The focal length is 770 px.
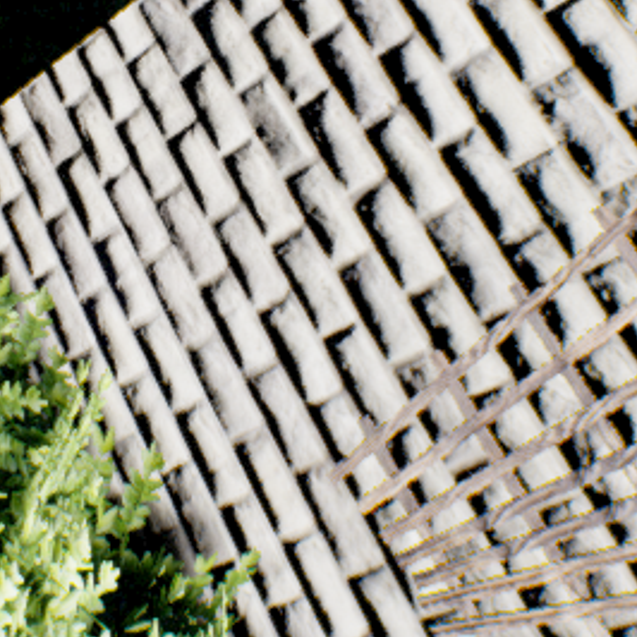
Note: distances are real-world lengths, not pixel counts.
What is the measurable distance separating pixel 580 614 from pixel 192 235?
1.16 meters

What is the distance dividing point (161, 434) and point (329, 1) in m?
1.22

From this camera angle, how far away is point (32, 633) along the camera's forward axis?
1.57 meters

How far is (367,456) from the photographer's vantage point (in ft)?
6.43

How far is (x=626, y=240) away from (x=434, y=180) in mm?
397

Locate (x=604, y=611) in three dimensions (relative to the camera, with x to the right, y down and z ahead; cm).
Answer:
(55, 56, 188)

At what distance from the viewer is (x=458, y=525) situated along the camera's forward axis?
193 centimetres

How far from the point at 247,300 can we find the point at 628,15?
1075 mm

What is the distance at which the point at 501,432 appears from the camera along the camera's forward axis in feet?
6.22

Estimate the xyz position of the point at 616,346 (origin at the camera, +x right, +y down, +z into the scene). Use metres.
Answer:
(0.60, 0.03, 1.80)

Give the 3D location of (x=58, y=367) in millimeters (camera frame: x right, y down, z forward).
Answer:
(-735, 138, 2144)

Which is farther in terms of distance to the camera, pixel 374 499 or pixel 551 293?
pixel 374 499

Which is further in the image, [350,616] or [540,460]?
[350,616]

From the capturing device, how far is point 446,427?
6.32 feet

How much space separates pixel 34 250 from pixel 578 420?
144 cm

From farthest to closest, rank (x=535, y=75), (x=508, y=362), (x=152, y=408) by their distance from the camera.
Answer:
(x=152, y=408) → (x=508, y=362) → (x=535, y=75)

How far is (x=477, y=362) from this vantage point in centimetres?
188

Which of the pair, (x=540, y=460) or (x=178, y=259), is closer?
(x=540, y=460)

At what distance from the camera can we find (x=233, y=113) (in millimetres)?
1930

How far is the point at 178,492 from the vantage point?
84.6 inches

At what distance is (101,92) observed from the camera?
6.63ft

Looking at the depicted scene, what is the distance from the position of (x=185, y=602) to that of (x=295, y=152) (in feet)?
3.67

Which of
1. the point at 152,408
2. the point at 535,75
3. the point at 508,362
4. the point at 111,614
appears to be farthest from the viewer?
the point at 152,408
